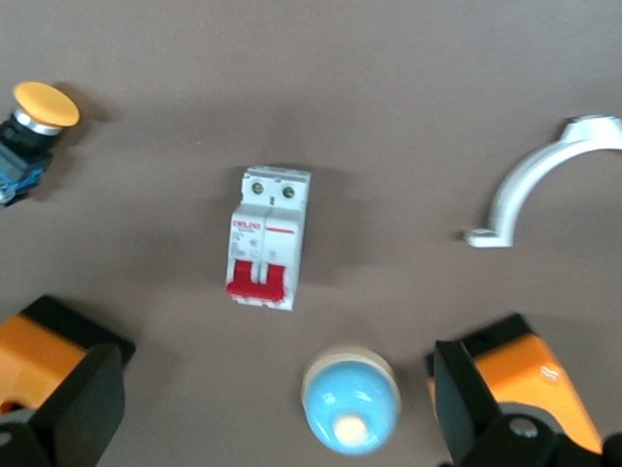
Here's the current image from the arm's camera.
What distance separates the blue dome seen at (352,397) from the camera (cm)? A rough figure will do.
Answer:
Looks like 32 cm.
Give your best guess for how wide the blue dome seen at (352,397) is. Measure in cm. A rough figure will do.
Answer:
That'd be about 6 cm.
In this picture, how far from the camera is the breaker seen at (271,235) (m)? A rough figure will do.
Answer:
Estimated at 0.28 m.
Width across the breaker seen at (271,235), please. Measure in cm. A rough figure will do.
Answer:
4 cm, roughly.
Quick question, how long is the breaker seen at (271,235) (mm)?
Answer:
I'd guess 78 mm.
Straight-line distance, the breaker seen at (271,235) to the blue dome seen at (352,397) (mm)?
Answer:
It's about 123 mm.
